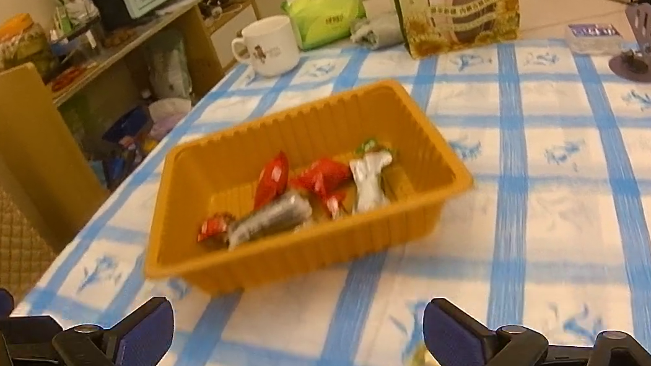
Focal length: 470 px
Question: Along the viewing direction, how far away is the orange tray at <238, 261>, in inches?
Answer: Around 14 in.

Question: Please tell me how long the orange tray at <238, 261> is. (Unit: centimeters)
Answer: Roughly 27 cm.

